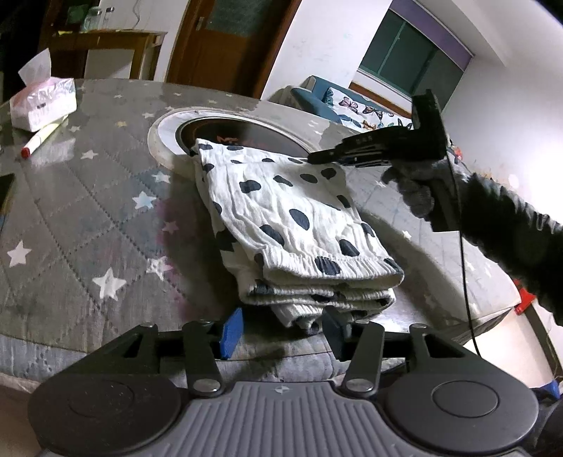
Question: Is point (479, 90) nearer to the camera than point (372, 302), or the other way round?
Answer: point (372, 302)

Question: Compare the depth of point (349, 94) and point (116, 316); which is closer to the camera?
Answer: point (116, 316)

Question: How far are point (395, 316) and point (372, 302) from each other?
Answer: 2.3 inches

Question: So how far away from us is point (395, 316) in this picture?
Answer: 9.2 inches

